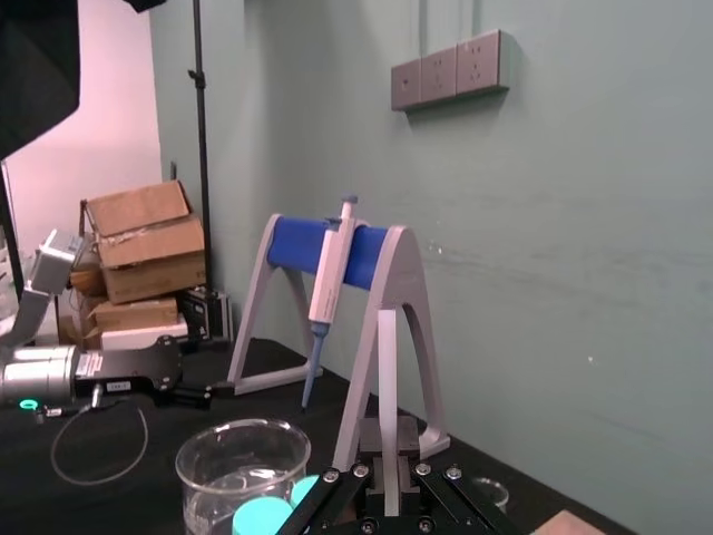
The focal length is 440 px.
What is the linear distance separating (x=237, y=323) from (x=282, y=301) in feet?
1.207

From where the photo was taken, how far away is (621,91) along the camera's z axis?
603 millimetres

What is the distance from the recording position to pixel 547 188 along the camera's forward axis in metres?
0.700

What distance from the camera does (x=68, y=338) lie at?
2.260 metres

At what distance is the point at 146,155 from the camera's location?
2373mm

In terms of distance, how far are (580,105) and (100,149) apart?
234.9cm

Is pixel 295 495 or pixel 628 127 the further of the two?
pixel 628 127

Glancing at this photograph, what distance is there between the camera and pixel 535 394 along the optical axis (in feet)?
2.479

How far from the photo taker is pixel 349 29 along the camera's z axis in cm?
103.4

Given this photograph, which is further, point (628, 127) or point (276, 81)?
point (276, 81)

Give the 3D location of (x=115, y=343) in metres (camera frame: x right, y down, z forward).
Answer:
(-0.910, 0.257, 1.614)

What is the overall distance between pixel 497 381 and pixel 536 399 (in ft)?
0.258

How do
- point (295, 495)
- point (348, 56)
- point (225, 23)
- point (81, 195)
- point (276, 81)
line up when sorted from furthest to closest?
1. point (81, 195)
2. point (225, 23)
3. point (276, 81)
4. point (348, 56)
5. point (295, 495)

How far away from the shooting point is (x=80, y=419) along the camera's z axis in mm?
584

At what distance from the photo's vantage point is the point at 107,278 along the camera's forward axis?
5.588 ft

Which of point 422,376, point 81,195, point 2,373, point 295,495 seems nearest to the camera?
point 295,495

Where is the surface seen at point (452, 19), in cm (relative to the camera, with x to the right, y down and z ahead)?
(17.0, -47.1, 80.4)

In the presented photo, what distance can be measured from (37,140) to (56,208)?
1.080ft

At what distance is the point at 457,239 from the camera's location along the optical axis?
33.48 inches

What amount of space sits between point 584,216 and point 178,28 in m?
2.041

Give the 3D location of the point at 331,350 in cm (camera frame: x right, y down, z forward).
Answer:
(-8.2, 21.2, 122.7)

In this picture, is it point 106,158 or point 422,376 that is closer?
point 422,376

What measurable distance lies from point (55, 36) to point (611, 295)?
4.474 feet
